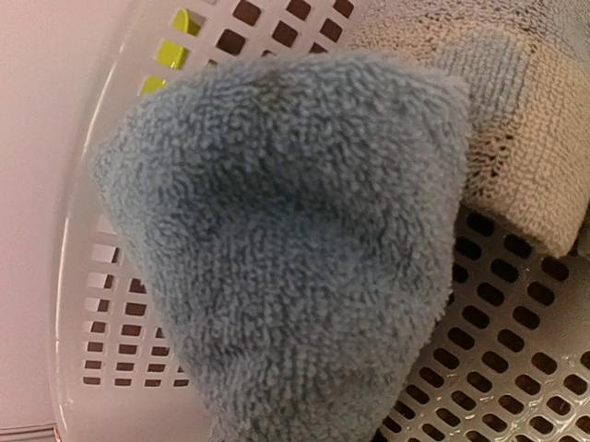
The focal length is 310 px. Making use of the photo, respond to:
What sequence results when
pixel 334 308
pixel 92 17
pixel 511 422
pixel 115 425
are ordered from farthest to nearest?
pixel 92 17, pixel 115 425, pixel 511 422, pixel 334 308

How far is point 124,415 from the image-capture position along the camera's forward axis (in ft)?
0.363

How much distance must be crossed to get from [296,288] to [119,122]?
0.202 ft

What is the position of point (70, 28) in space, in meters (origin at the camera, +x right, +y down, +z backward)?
(-0.182, -0.152, -0.169)

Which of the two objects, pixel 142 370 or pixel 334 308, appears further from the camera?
pixel 142 370

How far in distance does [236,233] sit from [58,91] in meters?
0.259

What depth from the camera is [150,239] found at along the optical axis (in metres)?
0.063

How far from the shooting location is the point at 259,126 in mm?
57

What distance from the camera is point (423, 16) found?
6.5 cm

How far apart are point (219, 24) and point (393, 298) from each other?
82mm

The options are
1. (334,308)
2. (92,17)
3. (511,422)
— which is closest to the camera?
(334,308)

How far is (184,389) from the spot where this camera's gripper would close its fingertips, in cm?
7.1

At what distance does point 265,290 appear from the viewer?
0.058m

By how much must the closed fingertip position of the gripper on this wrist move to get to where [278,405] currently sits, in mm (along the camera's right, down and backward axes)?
(-6, -18, 38)

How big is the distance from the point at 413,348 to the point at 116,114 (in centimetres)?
9.5

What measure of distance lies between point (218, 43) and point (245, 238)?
0.056 m

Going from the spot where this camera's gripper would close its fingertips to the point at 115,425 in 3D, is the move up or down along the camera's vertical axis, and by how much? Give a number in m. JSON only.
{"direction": "down", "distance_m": 0.042}

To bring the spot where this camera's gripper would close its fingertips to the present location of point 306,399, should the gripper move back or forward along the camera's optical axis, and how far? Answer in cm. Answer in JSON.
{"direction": "back", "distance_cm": 3.7}

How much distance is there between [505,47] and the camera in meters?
0.050

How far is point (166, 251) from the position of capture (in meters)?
0.062

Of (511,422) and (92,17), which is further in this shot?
(92,17)

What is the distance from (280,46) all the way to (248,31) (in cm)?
1.1

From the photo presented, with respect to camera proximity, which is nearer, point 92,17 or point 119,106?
point 119,106

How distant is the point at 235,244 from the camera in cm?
6.1

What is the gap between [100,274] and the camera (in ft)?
0.287

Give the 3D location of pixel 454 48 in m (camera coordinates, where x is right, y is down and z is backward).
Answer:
(0.035, -0.039, -0.058)

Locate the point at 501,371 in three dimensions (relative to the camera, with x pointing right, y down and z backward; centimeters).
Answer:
(7.3, 5.5, -8.7)
